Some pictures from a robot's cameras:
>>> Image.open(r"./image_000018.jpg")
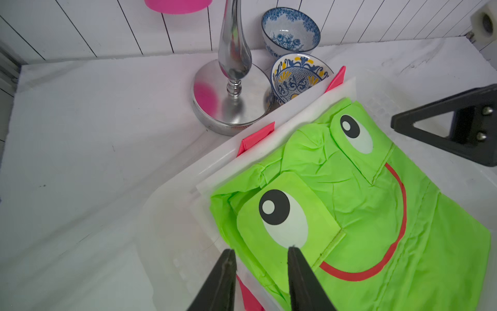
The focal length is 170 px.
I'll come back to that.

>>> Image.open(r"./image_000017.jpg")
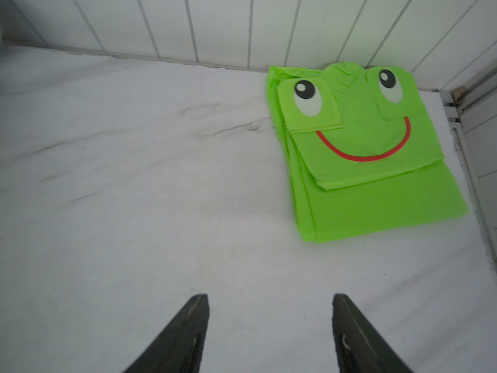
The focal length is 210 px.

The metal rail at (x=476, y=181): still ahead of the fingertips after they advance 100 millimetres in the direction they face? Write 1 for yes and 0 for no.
1
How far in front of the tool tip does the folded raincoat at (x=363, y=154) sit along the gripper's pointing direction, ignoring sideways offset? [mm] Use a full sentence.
The remaining forward travel before the fingers are even with the folded raincoat at (x=363, y=154) is 206 millimetres.
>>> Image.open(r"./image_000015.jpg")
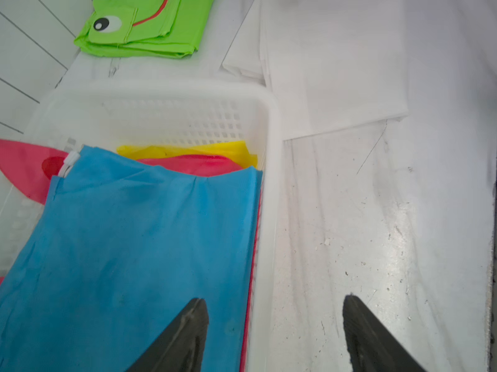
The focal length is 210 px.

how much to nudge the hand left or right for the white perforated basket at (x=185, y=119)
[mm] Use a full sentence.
Compared with the fingertips, the white perforated basket at (x=185, y=119) sits off to the side by 94 millimetres left.
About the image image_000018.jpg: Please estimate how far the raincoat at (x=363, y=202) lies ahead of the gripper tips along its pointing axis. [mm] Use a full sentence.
Depth-wise, along the approach, the raincoat at (x=363, y=202) lies in front of the fingers by 84 millimetres.
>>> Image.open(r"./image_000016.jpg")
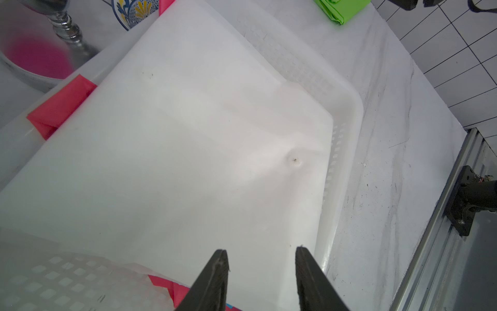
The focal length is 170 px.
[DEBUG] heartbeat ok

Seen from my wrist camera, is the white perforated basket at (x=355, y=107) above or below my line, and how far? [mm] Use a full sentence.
Aligning the fingers with the white perforated basket at (x=355, y=107), as seen in the wrist camera, takes a vertical move of 34 millimetres up.
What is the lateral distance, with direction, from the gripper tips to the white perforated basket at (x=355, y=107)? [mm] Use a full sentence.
The left/right displacement of the white perforated basket at (x=355, y=107) relative to the tool tip is 140 millimetres right.
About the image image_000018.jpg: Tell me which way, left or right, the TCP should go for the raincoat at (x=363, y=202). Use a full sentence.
Relative to the end effector, the raincoat at (x=363, y=202) falls on the right.
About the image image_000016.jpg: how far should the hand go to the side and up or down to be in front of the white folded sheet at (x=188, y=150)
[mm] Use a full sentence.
The alignment correction needed for the white folded sheet at (x=188, y=150) in the gripper's frame is 67 millimetres left and 12 millimetres up.
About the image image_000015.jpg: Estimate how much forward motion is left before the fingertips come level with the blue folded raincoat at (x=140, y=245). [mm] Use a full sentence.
The remaining forward travel before the fingers are even with the blue folded raincoat at (x=140, y=245) is 92 millimetres.
